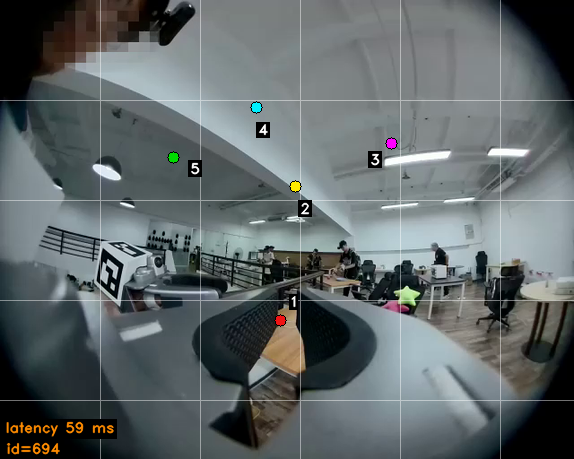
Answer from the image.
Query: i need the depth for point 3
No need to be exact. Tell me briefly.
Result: 2.3 m from the camera.
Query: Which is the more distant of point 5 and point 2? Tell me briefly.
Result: Point 5.
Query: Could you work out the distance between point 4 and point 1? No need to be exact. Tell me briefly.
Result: About 2.2 m, straight-line.
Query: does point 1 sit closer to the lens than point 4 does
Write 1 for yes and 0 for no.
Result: 1
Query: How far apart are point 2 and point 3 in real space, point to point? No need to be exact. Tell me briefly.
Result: Looks like 2.7 m.
